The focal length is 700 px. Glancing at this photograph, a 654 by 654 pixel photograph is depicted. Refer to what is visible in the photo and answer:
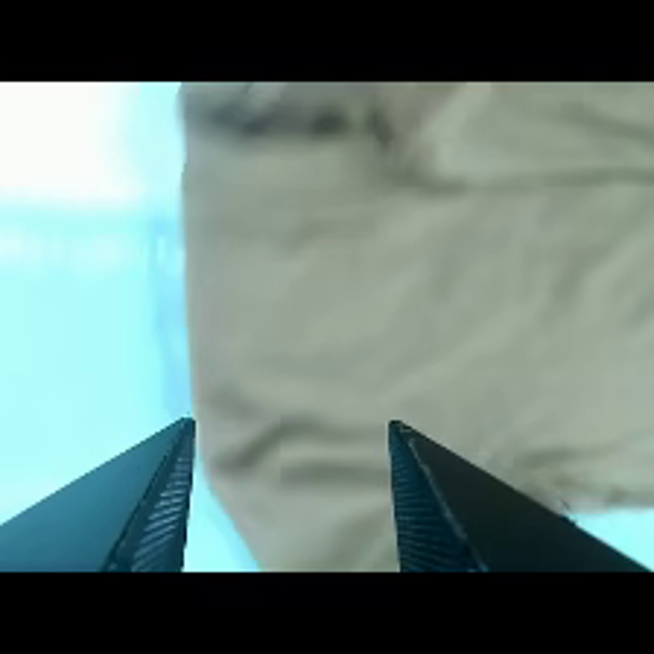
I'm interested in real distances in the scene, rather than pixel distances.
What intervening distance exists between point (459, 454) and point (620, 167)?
0.528 ft

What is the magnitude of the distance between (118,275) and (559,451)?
0.267 m

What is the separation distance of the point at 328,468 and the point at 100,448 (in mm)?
110

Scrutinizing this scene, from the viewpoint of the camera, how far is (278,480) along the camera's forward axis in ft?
1.103

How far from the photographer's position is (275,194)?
0.807 ft

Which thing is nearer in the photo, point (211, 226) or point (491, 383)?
point (211, 226)

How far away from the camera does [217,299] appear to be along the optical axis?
266 millimetres

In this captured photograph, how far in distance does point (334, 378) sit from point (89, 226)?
0.125m

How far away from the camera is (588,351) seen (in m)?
0.348

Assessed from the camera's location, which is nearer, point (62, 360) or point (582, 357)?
point (62, 360)

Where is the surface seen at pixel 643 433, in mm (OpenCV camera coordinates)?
(197, 55, 407)

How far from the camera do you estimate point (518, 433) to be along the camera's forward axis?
0.371 m

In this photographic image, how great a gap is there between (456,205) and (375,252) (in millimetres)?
36

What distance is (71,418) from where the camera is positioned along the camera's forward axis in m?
0.278

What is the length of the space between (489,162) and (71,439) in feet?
0.646

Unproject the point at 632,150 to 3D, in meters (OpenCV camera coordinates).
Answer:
(0.131, -0.075, 0.280)

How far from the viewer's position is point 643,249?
1.039 feet

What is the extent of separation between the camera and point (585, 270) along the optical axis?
12.36 inches

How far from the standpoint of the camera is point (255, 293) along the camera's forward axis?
0.882 ft

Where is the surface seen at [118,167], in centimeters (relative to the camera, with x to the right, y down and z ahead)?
(-5.9, -5.5, 22.4)

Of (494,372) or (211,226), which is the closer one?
(211,226)
